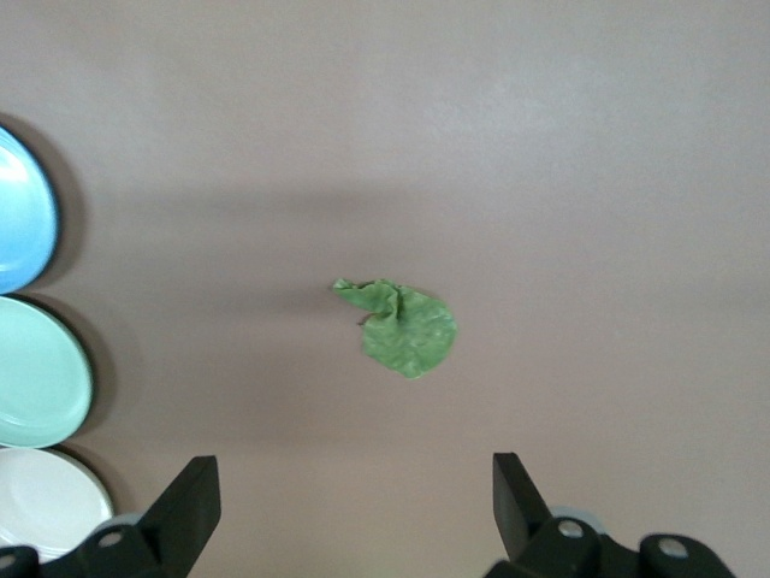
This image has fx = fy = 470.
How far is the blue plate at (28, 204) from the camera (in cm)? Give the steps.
True size ≈ 14.4 cm
Edges: (28, 152), (28, 283)
Size in pixels = 283 - 152 = 131 px
Distance from the camera = focal length * true size / size in pixels = 470 * 14.4 / 131 = 51.7 cm
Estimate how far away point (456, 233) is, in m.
0.488
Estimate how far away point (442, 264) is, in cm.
49.9
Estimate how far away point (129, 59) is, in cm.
46.4
